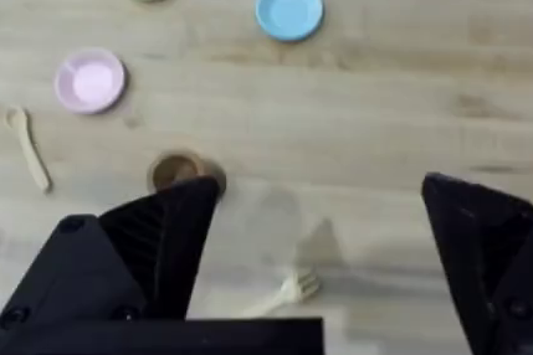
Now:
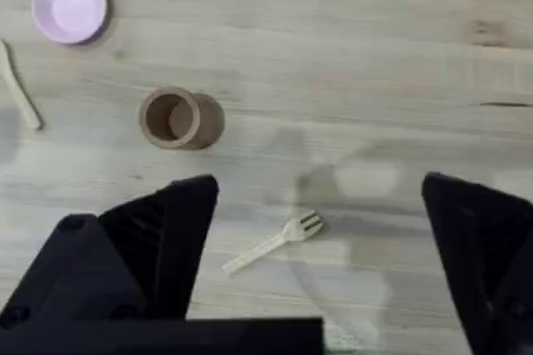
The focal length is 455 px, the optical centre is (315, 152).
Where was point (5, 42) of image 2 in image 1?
[26, 111]
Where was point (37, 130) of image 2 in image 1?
[46, 191]
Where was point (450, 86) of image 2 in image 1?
[439, 152]
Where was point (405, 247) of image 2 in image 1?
[403, 310]
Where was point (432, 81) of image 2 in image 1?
[423, 148]
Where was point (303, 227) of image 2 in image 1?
[300, 288]
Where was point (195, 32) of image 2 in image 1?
[204, 104]
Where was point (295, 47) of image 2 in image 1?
[295, 117]
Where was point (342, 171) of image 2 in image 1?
[339, 232]
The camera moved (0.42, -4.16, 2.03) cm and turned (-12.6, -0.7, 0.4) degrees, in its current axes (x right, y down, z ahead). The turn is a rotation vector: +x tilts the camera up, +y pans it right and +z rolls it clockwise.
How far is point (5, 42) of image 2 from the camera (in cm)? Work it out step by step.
In image 1: (26, 111)
Lens distortion: small
Without the rotation = (26, 111) rotated by (12.6, 0.7, -0.4) degrees = (20, 9)
Parallax in y = 9 - 42 = -33 px
Pixels from centre = 9 - 152 = -143 px
Depth = (focal length · move down - pixels from centre · move ahead) / parallax = (455 · (-4.16) - (-143) · 2.03) / (-33) = (-1892.8 - (-290.29)) / (-33) = -1602.51 / (-33) = 48.6 cm
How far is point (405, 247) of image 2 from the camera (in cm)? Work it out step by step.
In image 1: (403, 310)
Lens distortion: small
Without the rotation = (403, 310) rotated by (12.6, 0.7, -0.4) degrees = (405, 204)
Parallax in y = 204 - 247 = -43 px
Pixels from centre = 204 - 152 = 52 px
Depth = (focal length · move down - pixels from centre · move ahead) / parallax = (455 · (-4.16) - 52 · 2.03) / (-43) = (-1892.8 - 105.56) / (-43) = -1998.36 / (-43) = 46.5 cm
